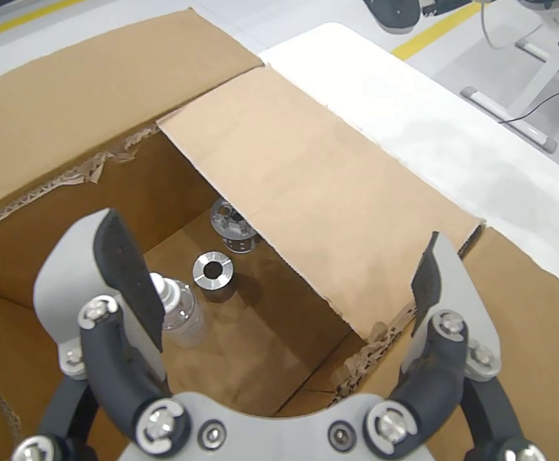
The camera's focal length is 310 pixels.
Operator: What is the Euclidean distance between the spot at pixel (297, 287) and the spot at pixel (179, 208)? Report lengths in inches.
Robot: About 6.3 inches, straight-line.
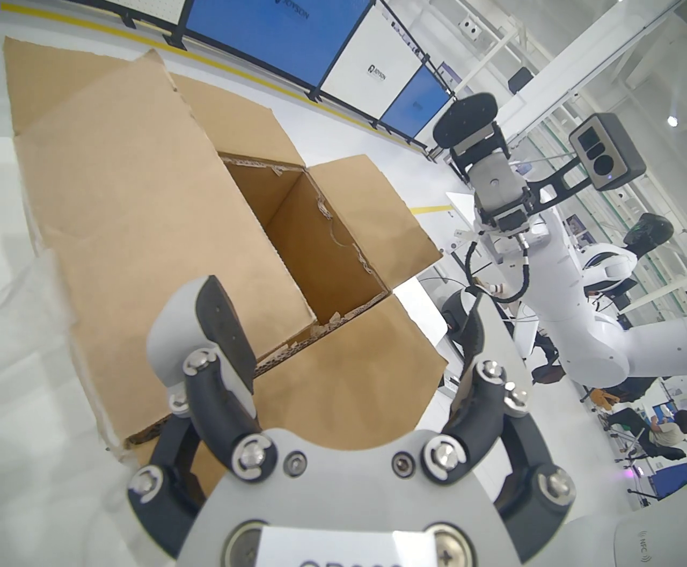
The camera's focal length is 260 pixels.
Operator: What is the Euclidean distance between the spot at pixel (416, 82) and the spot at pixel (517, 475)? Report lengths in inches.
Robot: About 178.6 inches, straight-line.
